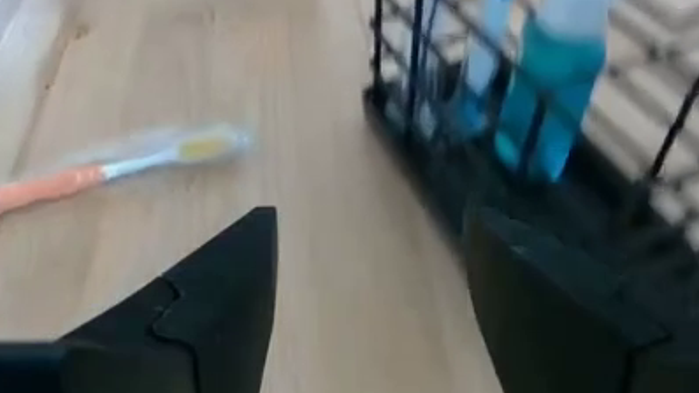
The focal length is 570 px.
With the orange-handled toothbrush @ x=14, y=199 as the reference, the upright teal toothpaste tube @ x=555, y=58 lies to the right in the picture.
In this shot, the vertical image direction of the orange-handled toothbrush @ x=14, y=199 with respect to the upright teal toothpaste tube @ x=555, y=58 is down.
